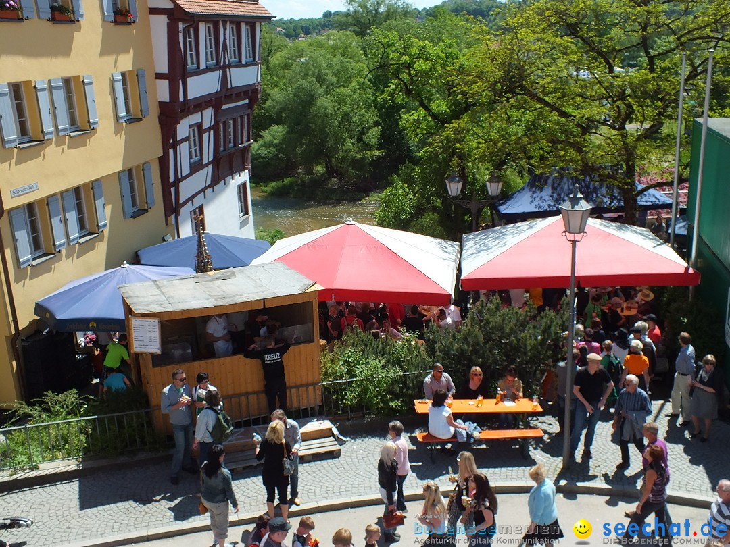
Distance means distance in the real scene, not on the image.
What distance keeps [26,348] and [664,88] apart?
1435cm

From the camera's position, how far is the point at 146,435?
419 inches

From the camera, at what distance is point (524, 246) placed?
14.1m

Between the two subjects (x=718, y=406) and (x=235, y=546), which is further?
(x=718, y=406)

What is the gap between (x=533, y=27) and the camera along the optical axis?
1888 centimetres

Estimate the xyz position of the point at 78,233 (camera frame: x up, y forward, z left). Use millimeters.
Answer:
(792, 15180, 5647)

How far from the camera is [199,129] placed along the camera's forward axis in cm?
2116

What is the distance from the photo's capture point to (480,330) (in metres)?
11.6

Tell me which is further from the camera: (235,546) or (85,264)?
(85,264)

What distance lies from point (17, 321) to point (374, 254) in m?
6.29

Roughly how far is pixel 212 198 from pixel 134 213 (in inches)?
209

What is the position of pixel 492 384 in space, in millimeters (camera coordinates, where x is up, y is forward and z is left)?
(-1671, 11594, -1915)

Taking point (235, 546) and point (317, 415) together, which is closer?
point (235, 546)

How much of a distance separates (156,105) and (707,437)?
13.9 meters

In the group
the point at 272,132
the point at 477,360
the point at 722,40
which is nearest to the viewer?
the point at 477,360

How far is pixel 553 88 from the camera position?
18.8m

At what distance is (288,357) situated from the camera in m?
11.4

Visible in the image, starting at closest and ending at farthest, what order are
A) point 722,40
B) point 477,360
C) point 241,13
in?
point 477,360
point 722,40
point 241,13

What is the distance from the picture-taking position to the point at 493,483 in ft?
31.9

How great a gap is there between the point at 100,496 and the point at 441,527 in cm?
470

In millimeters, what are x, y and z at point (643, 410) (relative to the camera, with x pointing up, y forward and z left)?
(-1729, 9695, -3496)

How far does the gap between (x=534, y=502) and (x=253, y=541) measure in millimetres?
2814

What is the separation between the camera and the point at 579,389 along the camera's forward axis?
1003 cm
